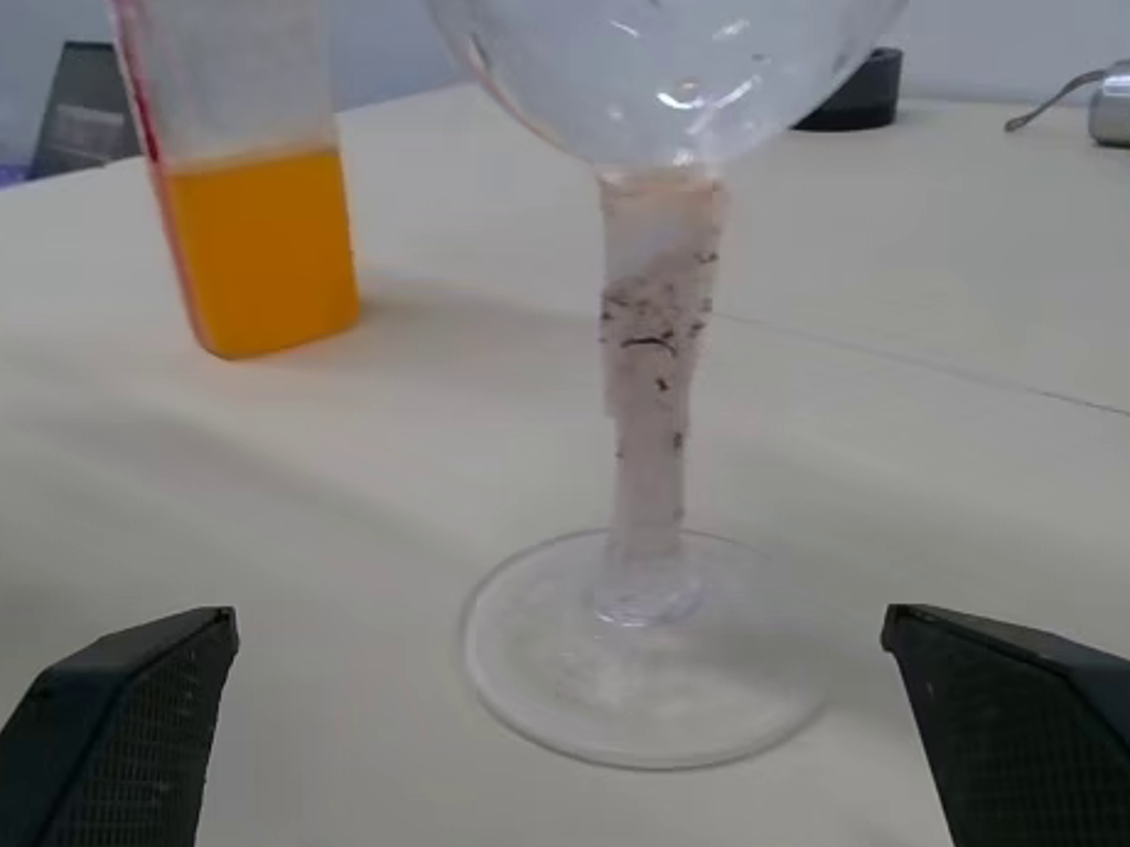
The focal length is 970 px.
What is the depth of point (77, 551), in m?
0.23
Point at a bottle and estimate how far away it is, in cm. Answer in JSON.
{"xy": [217, 30], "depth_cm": 28.4}
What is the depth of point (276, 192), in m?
0.31
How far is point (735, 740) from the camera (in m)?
0.15
